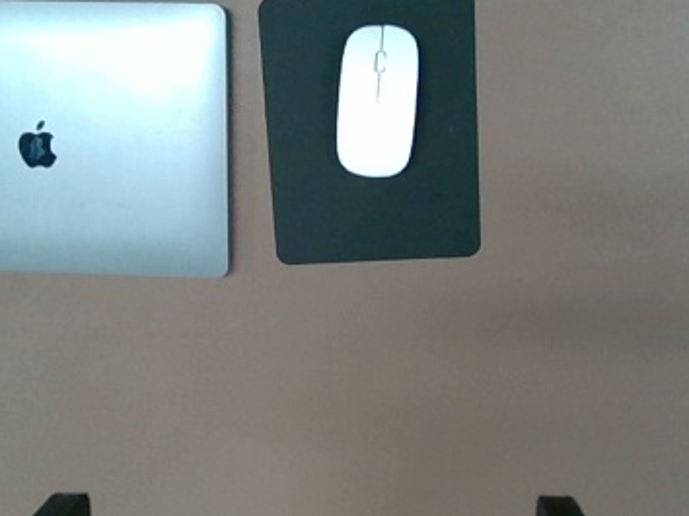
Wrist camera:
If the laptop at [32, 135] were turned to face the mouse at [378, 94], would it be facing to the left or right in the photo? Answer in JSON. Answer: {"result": "right"}
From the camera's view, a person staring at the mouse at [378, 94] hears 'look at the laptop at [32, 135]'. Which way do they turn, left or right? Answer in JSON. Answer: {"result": "left"}
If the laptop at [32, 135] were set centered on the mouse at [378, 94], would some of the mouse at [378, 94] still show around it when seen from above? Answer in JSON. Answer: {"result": "no"}
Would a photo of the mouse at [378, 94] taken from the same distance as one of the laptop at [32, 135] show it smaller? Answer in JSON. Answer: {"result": "yes"}
